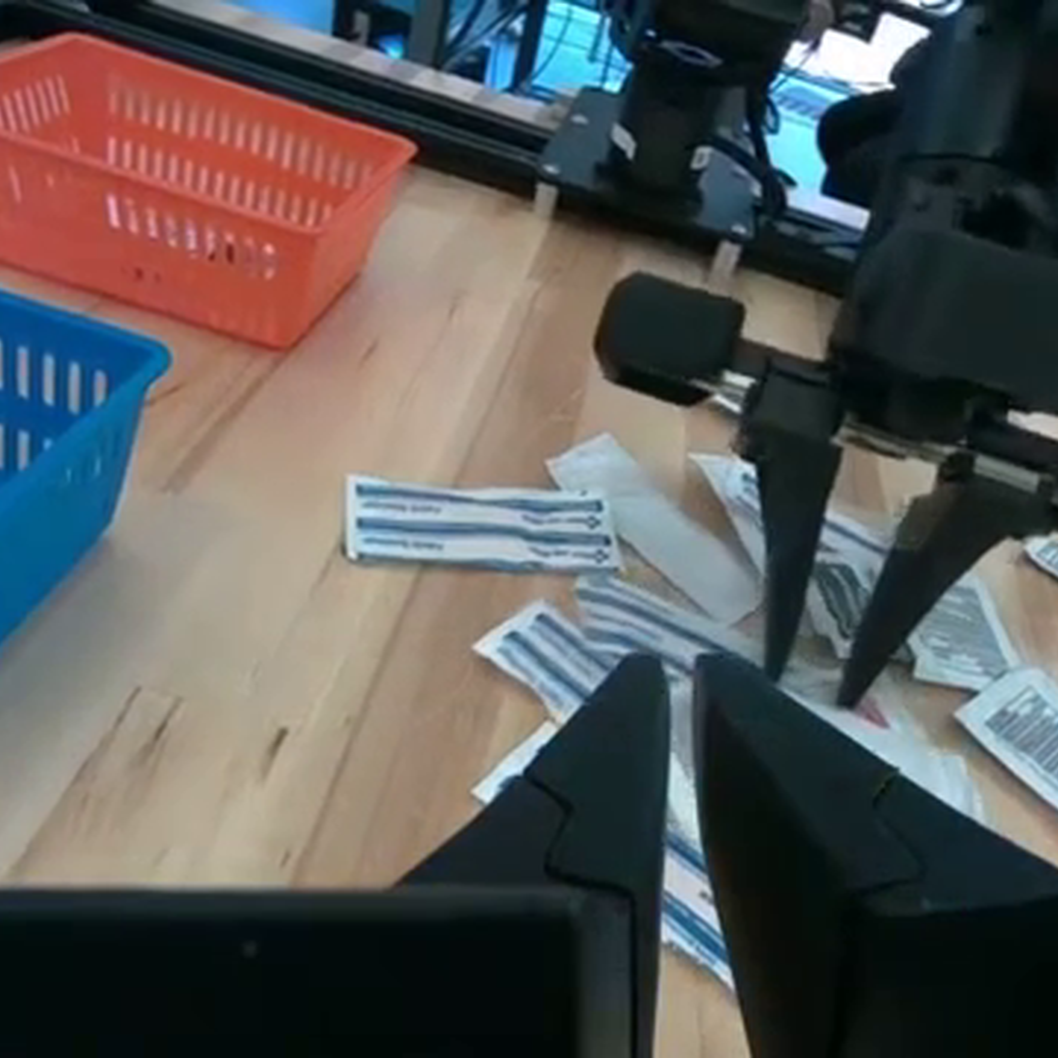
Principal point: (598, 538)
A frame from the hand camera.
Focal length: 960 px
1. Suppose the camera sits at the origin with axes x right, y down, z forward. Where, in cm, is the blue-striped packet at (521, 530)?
-2.5, -0.3, 32.0
